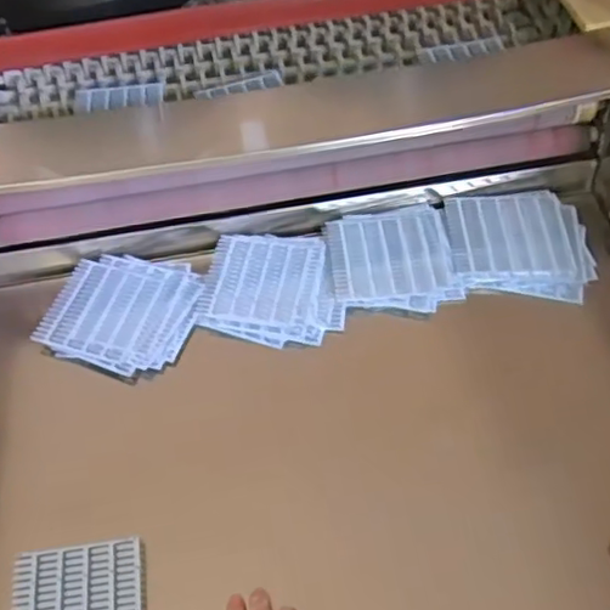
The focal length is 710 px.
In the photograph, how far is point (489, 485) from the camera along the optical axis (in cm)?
90.8

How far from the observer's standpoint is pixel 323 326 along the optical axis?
717 millimetres

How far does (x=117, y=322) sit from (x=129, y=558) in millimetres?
247

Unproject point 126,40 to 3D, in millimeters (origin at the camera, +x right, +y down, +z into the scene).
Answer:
(-226, -332, 912)

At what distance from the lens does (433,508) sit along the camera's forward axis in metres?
0.95

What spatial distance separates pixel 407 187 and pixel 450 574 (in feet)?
1.65

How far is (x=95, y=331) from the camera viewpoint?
0.71m

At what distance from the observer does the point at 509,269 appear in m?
0.75

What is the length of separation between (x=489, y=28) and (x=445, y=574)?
0.70 meters

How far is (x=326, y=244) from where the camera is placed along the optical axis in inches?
30.37

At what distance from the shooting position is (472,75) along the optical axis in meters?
0.85

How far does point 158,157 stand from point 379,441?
1.603ft

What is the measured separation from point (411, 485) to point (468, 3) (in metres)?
0.64

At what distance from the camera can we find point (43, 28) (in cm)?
84.0

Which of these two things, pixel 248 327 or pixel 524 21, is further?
pixel 524 21

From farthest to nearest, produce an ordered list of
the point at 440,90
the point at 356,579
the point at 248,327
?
the point at 356,579
the point at 440,90
the point at 248,327

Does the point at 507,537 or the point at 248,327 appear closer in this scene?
the point at 248,327

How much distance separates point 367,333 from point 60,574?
0.56 m

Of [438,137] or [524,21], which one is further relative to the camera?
[524,21]

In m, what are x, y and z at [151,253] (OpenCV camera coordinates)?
(-0.170, -0.055, 0.783)

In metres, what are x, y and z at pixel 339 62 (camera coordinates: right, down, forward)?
(0.041, -0.292, 0.883)

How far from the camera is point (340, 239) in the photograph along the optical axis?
775 mm

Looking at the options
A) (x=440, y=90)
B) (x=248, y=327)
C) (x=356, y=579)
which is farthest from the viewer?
(x=356, y=579)
